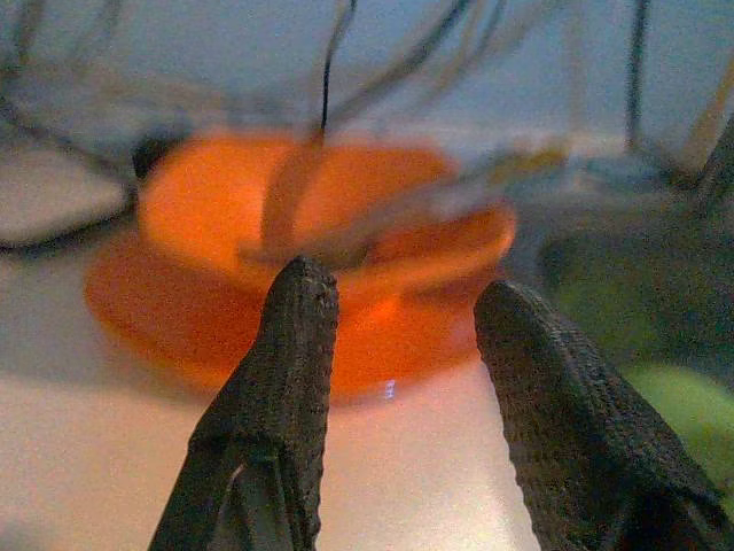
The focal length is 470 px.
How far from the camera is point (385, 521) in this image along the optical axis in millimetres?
166

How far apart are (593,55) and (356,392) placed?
1.220 feet

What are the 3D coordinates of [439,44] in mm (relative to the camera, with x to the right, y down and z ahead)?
(57, -194, 382)

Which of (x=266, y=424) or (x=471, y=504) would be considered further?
(x=471, y=504)

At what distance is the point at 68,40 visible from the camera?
366mm

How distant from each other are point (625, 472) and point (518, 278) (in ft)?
0.817

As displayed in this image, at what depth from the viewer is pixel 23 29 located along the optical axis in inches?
14.18

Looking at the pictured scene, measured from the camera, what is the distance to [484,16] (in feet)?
1.220

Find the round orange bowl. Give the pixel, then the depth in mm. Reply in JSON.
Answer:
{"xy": [329, 222], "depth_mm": 303}

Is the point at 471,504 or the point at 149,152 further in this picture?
the point at 149,152

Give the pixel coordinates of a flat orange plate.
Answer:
(173, 316)

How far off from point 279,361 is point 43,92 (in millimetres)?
440

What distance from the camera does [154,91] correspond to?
1.278 feet

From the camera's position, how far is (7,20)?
0.356 metres

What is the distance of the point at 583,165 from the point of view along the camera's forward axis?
0.452m

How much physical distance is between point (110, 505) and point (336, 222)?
0.195 m

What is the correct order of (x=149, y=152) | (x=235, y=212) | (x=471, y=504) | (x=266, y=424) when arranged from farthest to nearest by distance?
1. (x=149, y=152)
2. (x=235, y=212)
3. (x=471, y=504)
4. (x=266, y=424)

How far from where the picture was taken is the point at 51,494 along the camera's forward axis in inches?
6.47

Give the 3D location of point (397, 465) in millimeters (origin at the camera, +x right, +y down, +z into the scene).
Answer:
(10, 74, 184)
